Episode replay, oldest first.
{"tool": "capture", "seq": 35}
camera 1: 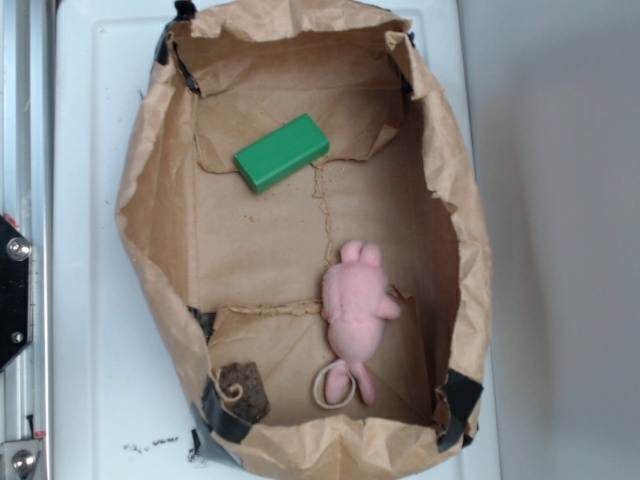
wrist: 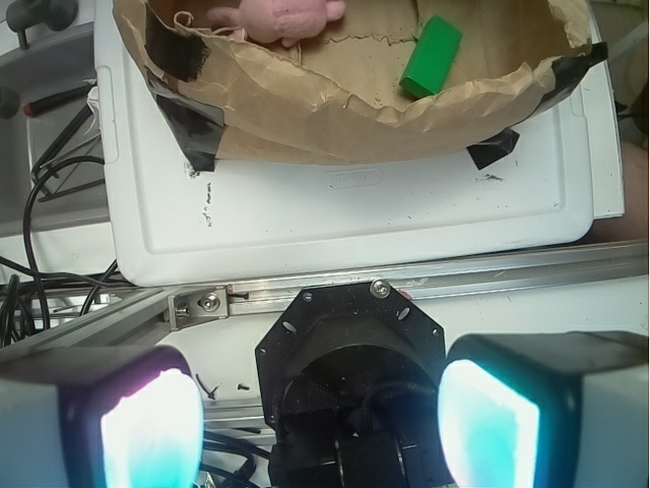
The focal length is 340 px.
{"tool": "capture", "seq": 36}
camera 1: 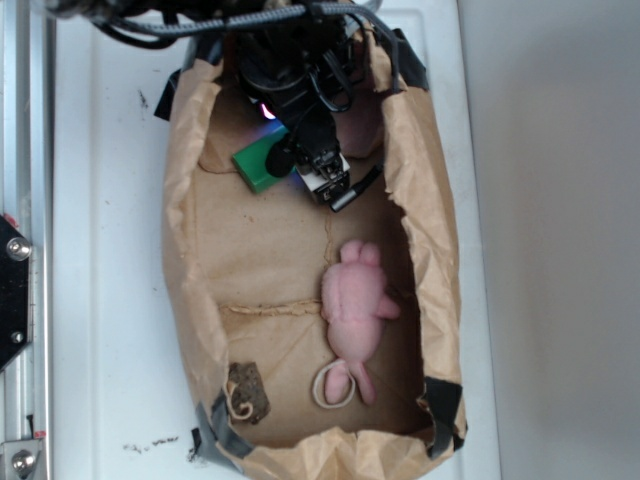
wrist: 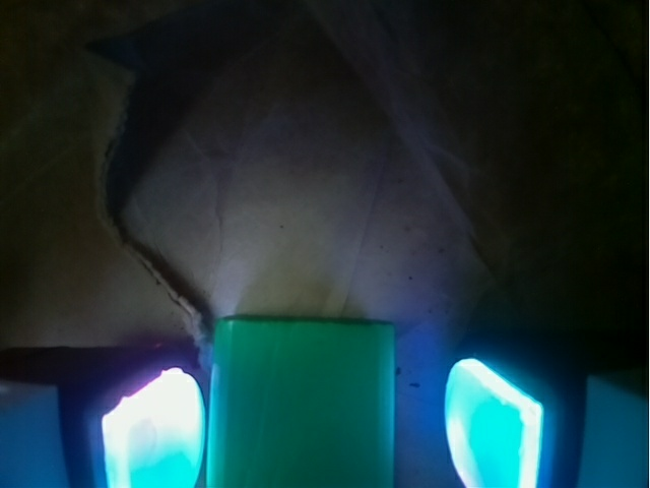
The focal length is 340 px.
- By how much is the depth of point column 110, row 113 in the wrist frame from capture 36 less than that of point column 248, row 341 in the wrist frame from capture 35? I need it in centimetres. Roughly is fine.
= 20
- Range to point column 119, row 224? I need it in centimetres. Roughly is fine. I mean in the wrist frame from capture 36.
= 8
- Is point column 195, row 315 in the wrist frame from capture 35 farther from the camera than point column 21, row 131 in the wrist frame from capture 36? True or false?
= True
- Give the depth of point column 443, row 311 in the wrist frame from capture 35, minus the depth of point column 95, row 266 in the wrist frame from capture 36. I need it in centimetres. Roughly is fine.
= 20
